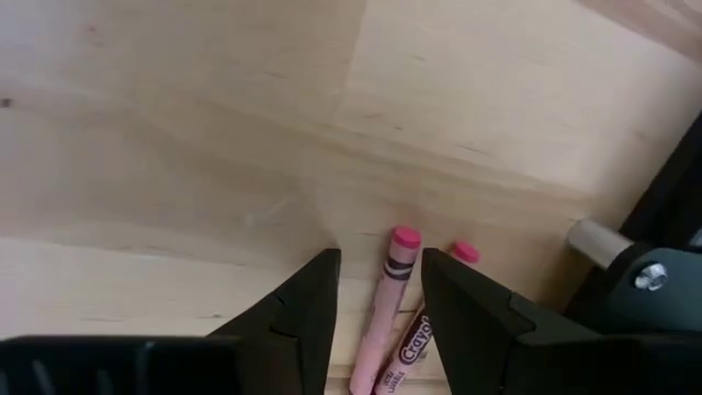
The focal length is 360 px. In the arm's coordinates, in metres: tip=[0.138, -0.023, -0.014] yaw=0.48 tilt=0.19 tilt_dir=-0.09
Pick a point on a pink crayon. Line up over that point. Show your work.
Pink crayon: at (386, 302)
Going straight down, the gripper lands at: (383, 260)
Error right in the picture ≈ 0.001 m
Error up in the picture ≈ -0.016 m
Picture right, in the arm's axes = (cos(yaw), sin(yaw)) = (cos(0.48), sin(0.48)) = (0.887, 0.462)
Picture up, in the arm's axes = (-sin(yaw), cos(yaw)) = (-0.462, 0.887)
Move = error right × picture right + error up × picture up = 0.001 × (0.887, 0.462) + (-0.016) × (-0.462, 0.887) = (0.008, -0.014) m
Goal = tip + move = (0.138, -0.023) + (0.008, -0.014) = (0.146, -0.037) m
Distance to move = √(0.008² + (-0.014)²) = 0.016 m
Lined up to begin with (within 0.02 m)? 0.016 < 0.02, so yes
